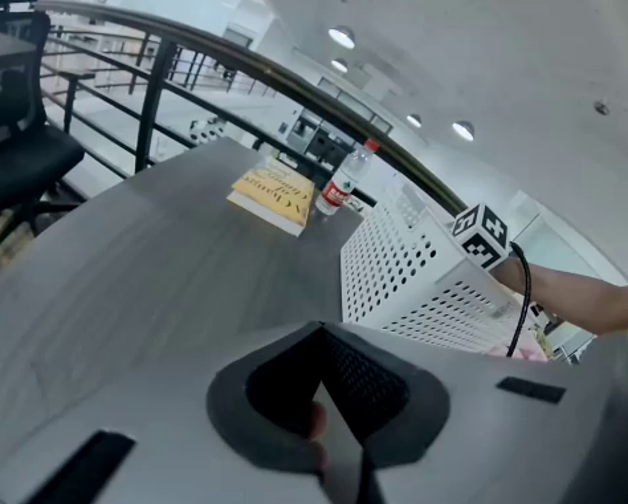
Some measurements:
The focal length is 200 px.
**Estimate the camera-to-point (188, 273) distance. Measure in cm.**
23.7 cm

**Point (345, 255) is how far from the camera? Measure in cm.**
42.5 cm

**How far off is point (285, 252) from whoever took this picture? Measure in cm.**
36.3 cm

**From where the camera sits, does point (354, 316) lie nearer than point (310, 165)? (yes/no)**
yes

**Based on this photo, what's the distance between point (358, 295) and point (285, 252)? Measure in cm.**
14.8 cm

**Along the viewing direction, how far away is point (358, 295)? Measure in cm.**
31.3 cm

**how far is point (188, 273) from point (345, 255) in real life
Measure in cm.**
29.5 cm

